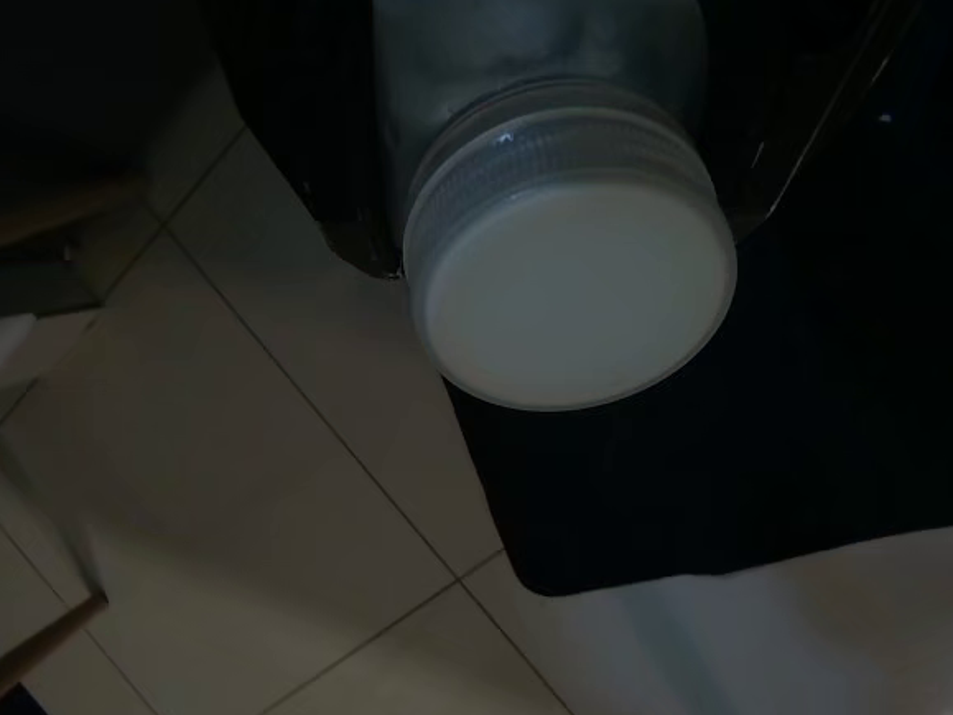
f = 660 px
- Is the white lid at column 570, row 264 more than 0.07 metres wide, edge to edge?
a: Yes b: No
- b: No
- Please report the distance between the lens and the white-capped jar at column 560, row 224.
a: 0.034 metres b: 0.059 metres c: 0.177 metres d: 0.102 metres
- b: 0.059 metres
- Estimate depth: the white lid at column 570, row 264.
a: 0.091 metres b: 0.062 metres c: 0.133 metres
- b: 0.062 metres
